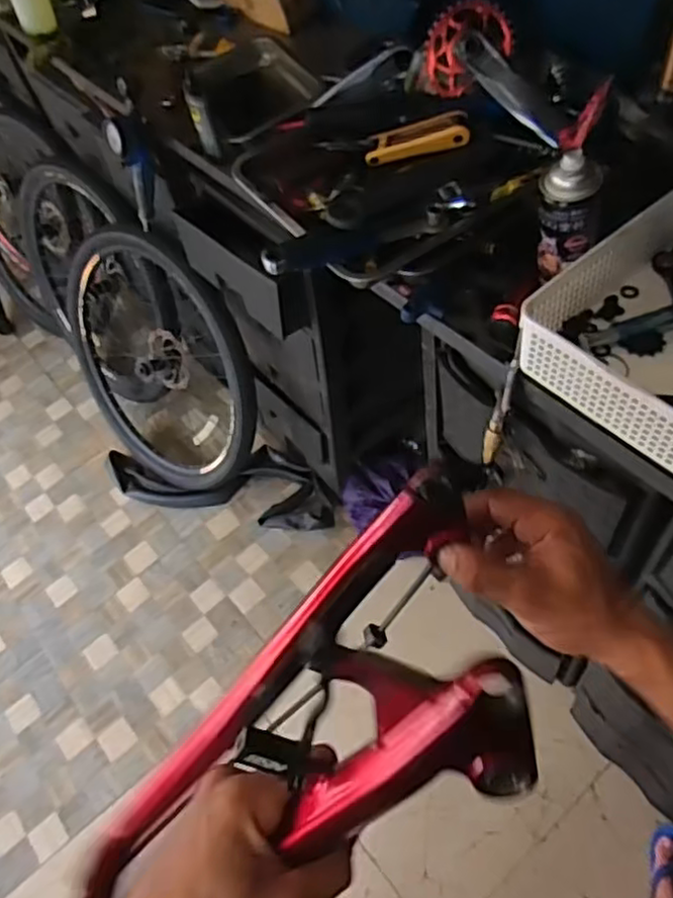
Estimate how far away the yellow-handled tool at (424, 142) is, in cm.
86.7
